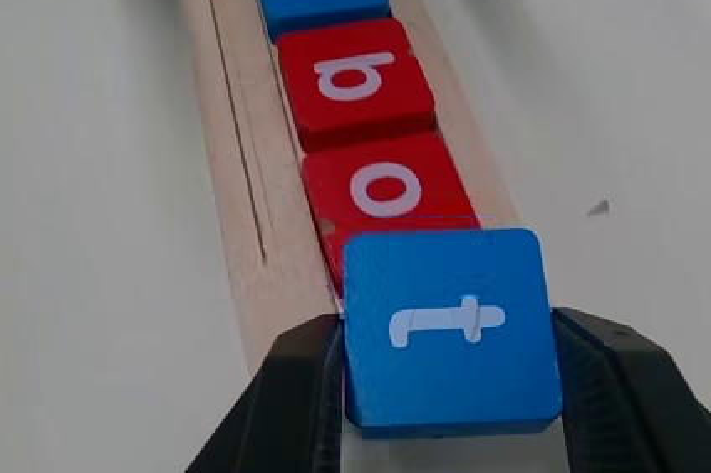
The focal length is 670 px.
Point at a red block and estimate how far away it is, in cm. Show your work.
Location: (358, 86)
Edges: (288, 94), (420, 70)
Span in pixels = sqrt((420 - 288)**2 + (94 - 70)**2) = 134 px
True span ~ 3.1 cm
Distance = focal length * true span / span in pixels = 670 * 3.1 / 134 = 15.5 cm
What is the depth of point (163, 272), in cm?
13.7
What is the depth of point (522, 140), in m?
0.160
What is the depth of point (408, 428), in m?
0.091
